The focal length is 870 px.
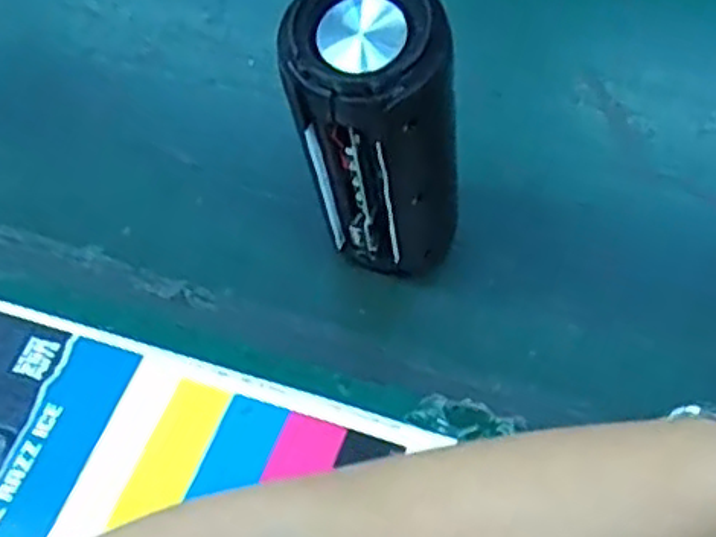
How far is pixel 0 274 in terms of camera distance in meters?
0.44

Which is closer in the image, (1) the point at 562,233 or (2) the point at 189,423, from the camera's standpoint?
(2) the point at 189,423

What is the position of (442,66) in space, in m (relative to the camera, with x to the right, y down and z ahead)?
(0.031, -0.073, 0.317)

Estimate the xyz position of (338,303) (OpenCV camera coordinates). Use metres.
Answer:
(-0.009, 0.017, 0.421)

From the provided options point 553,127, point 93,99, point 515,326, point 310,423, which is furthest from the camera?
point 93,99

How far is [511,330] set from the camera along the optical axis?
0.41 meters

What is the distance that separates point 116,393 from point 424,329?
14.3 centimetres

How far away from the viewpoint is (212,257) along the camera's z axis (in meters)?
0.44

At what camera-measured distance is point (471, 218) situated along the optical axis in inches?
17.21

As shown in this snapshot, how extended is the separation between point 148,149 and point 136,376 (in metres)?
0.14

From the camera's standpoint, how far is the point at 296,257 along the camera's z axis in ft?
1.44

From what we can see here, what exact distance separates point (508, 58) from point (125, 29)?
230 millimetres

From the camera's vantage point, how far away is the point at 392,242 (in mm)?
386

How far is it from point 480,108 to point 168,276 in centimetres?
18.2

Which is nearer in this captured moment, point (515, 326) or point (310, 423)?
point (310, 423)

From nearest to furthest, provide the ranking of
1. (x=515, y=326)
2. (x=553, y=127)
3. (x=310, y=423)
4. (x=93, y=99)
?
1. (x=310, y=423)
2. (x=515, y=326)
3. (x=553, y=127)
4. (x=93, y=99)

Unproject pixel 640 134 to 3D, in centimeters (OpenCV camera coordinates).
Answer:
(14.9, -7.1, 45.7)

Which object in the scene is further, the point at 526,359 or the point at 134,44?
the point at 134,44

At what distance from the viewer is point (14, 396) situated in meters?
0.40

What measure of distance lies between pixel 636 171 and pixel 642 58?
0.08 m

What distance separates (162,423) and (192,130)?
0.17 metres

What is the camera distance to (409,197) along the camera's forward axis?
362 millimetres

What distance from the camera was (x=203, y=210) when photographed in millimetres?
455
